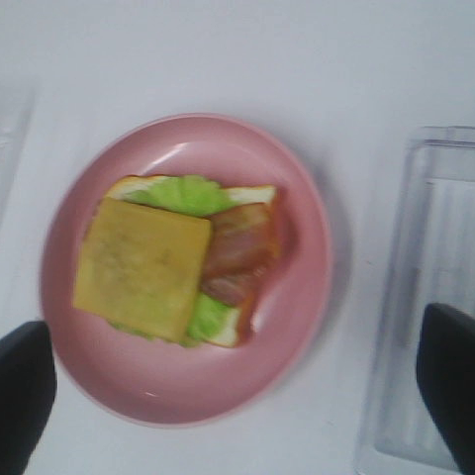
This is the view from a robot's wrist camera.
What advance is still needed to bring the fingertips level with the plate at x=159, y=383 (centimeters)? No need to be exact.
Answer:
17 centimeters
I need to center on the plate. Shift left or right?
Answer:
left
